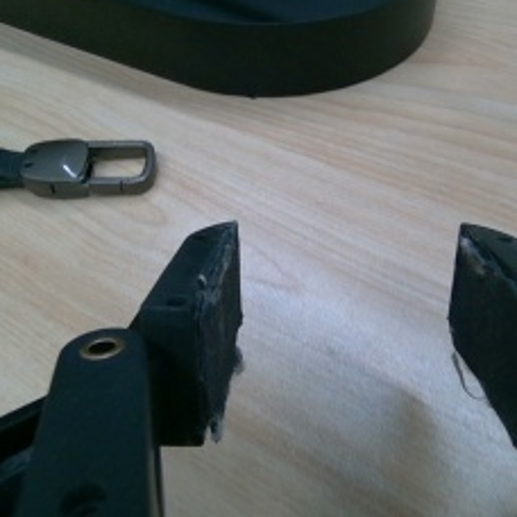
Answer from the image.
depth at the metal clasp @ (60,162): 15.7cm.
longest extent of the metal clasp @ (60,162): 4.1cm.
